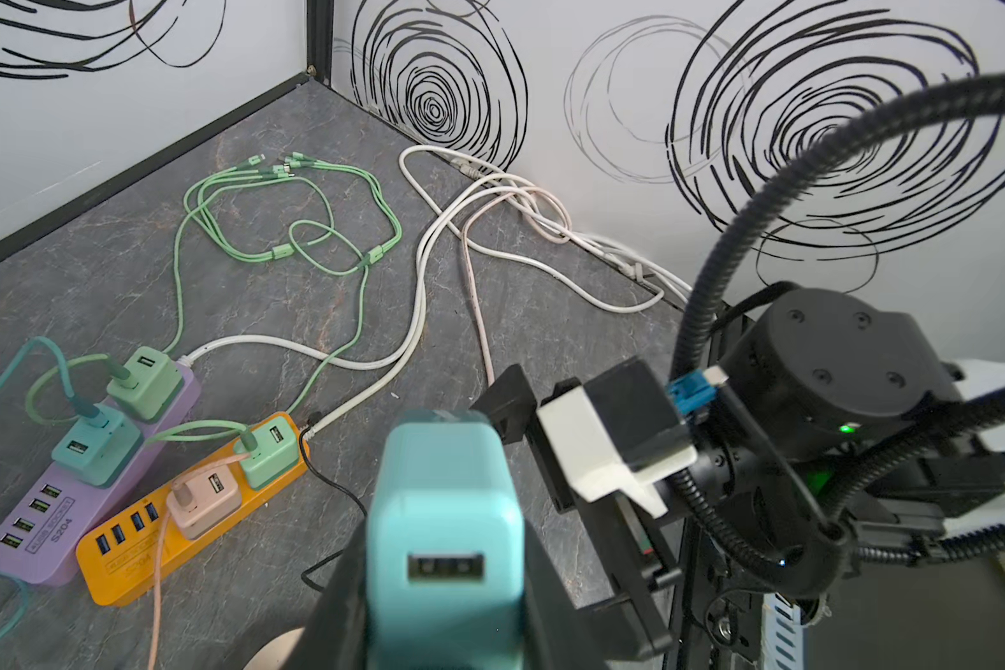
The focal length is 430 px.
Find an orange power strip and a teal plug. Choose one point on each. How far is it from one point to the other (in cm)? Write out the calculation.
Orange power strip: at (116, 570), depth: about 29.2 cm
Teal plug: at (99, 442), depth: about 28.8 cm
Difference across the image: about 8.4 cm
Depth difference = 29.2 - 28.8 = 0.4 cm
Straight-line distance = sqrt(difference across the image^2 + depth difference^2) = sqrt(8.4^2 + 0.4^2) = 8.4 cm
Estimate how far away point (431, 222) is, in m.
0.580
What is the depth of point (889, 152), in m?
0.446
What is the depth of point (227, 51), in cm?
56.8
